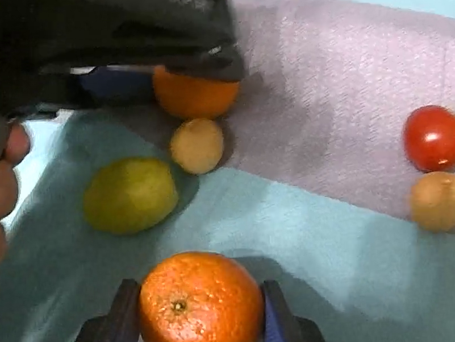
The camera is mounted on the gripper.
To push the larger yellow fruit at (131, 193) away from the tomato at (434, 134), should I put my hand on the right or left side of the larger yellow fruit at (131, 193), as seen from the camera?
right
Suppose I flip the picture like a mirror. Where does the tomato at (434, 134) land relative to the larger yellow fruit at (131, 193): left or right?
left
